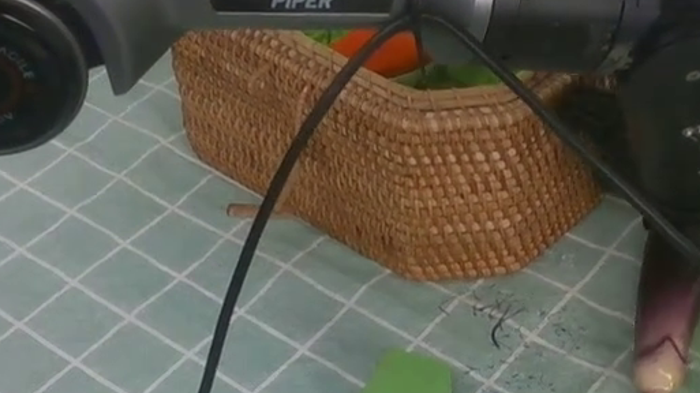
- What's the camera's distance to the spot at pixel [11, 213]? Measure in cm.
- 78.9cm
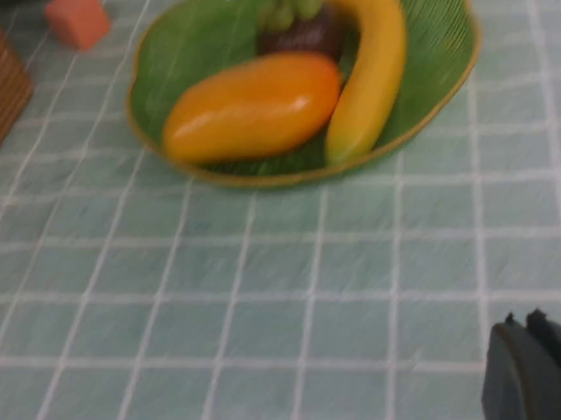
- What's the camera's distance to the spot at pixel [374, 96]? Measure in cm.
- 38.6cm
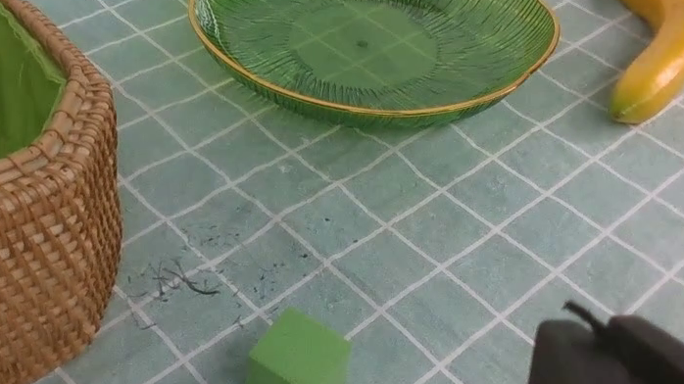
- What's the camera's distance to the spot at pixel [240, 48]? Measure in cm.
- 60.9cm
